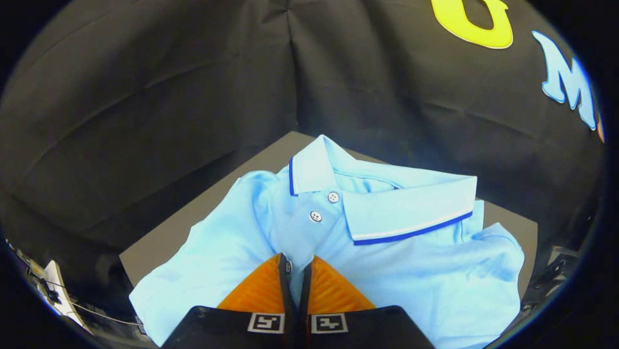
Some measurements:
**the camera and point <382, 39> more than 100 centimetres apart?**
no

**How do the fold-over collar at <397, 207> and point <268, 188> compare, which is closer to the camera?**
the fold-over collar at <397, 207>

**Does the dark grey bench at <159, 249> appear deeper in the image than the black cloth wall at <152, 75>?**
no

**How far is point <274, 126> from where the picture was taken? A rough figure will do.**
approx. 77 centimetres

